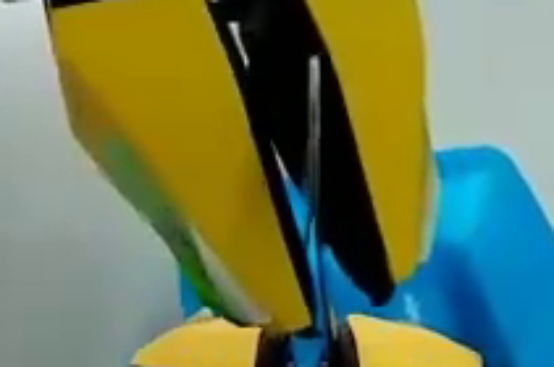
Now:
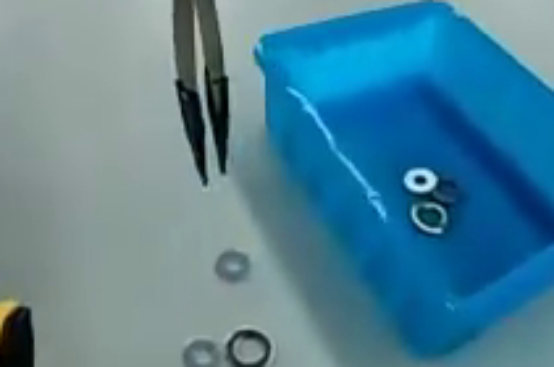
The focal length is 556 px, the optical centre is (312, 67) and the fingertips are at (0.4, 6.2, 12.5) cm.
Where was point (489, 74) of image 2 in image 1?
[535, 270]
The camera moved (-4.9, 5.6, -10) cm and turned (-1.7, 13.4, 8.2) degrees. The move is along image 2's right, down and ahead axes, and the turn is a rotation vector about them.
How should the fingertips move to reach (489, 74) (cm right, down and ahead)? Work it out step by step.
In image 1: (535, 270)
Lens distortion: too large to triangulate
Estimated depth ~ 28.8 cm
Right of the camera ~ 9.5 cm
Down from the camera ~ 0.4 cm
Offset = (right, down, depth) - fingertips = (9.5, 0.4, 28.8) - (0.4, 6.2, 12.5) = (9.1, -5.8, 16.3) cm
Would closing now pinch that exact spot? no
